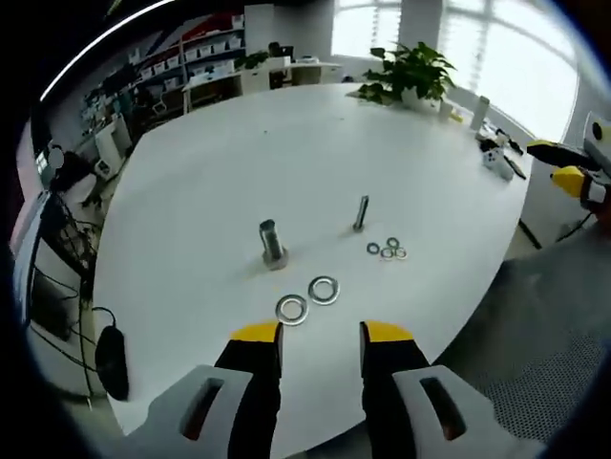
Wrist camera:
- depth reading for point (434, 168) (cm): 40.2
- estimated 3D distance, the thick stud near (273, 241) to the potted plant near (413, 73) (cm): 82.1
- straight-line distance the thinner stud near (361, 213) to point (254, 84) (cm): 280.1
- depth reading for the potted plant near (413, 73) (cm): 53.2
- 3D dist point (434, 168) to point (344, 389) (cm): 46.4
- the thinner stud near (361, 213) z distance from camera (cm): 25.2
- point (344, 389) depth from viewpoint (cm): 15.6
